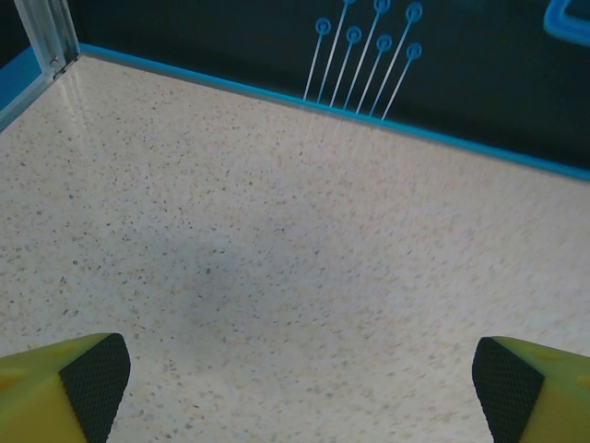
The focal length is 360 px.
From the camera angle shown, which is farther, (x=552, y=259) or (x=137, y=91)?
(x=137, y=91)

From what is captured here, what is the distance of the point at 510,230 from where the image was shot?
389mm

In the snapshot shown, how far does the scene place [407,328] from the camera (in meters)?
0.292

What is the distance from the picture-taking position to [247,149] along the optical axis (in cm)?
38.4

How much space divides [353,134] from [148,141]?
0.766 ft

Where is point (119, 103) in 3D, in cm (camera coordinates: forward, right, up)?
(38.8, -19.1, 12.7)

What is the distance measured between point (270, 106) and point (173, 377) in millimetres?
321

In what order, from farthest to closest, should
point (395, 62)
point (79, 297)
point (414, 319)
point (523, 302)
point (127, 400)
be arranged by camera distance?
point (395, 62) → point (523, 302) → point (414, 319) → point (79, 297) → point (127, 400)

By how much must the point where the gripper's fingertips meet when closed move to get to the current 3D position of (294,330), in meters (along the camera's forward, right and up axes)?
(0.178, -0.002, -0.049)

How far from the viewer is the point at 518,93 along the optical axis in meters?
0.448

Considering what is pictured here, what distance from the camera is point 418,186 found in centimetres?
40.3

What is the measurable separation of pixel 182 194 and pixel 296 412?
0.206m

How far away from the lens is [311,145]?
409mm

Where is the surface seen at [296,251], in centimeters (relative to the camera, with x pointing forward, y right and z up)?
(31.6, 0.1, -2.7)

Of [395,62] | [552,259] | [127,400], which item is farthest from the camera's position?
[395,62]

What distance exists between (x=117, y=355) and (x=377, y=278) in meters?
0.255

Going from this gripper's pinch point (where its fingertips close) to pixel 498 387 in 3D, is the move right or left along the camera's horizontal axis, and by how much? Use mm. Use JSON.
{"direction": "right", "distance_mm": 46}

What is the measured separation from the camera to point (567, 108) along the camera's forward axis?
0.456 meters

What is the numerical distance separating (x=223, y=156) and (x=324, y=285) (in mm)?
171

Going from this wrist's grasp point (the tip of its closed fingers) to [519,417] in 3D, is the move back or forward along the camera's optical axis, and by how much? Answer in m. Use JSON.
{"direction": "back", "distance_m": 0.018}

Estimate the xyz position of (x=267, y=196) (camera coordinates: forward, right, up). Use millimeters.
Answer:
(349, -26, 24)

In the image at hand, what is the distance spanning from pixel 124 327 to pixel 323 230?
0.182m

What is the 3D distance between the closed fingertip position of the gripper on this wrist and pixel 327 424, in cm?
17.7

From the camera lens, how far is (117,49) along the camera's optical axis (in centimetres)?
46.0

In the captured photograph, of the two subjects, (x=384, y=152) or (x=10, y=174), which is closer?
(x=10, y=174)

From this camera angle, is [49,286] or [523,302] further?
[523,302]

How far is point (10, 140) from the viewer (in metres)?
0.328
